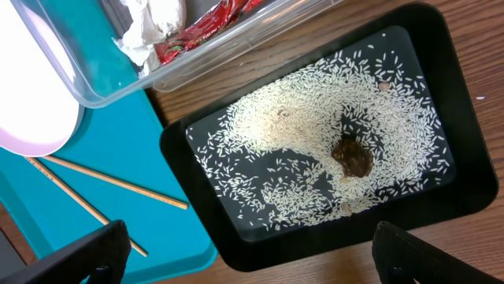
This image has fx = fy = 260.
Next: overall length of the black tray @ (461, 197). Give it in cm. 28.2cm
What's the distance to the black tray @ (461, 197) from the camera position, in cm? 24.5cm
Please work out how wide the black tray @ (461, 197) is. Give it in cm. 19.8cm
